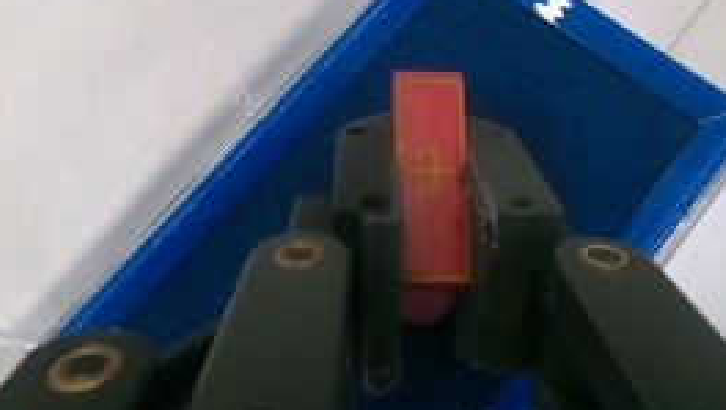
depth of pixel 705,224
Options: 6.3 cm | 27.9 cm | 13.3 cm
13.3 cm
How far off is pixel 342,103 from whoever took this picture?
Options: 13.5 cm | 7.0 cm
13.5 cm
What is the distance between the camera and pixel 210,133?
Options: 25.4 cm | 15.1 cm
15.1 cm
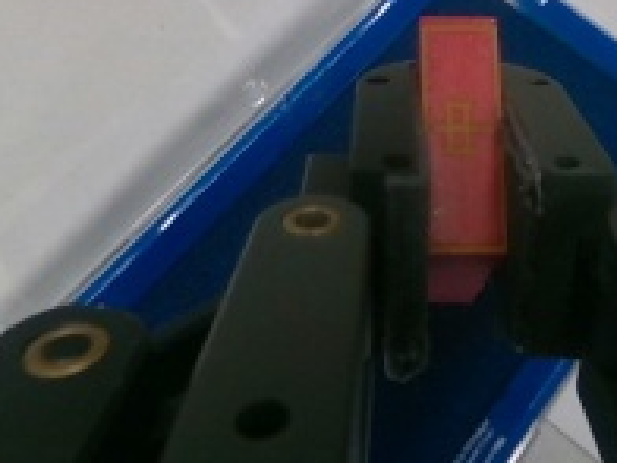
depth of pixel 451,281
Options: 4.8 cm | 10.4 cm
10.4 cm
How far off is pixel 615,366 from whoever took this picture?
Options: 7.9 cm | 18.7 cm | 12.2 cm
7.9 cm
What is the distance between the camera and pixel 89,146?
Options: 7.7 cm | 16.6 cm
16.6 cm
